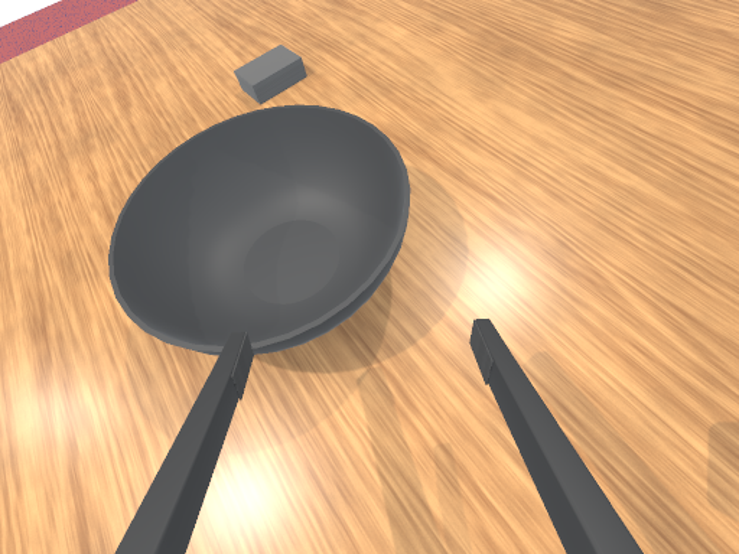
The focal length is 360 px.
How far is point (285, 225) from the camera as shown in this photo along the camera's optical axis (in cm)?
29.5

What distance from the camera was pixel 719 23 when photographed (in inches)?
13.70

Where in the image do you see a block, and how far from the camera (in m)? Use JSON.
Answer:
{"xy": [270, 74], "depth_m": 0.376}

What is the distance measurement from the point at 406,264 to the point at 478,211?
0.238ft

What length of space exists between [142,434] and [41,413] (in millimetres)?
83

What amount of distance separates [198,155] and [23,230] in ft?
0.72

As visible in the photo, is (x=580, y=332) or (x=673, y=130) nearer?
(x=580, y=332)

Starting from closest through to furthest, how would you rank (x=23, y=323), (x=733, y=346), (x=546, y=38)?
(x=733, y=346) → (x=23, y=323) → (x=546, y=38)

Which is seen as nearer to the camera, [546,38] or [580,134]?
[580,134]

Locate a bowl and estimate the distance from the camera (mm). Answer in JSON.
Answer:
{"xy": [261, 230], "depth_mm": 295}

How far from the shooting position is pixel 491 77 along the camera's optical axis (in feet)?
1.17

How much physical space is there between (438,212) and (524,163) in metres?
0.09

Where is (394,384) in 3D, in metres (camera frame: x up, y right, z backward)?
(-0.067, 0.016, -0.224)

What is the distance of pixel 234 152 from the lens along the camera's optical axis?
0.929 feet

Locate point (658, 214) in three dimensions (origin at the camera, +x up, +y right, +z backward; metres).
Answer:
(0.044, 0.205, -0.256)

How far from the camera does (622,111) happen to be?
0.31m

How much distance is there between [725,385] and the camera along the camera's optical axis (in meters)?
0.20

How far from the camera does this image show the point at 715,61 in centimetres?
32.4

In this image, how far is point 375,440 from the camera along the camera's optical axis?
20.9cm
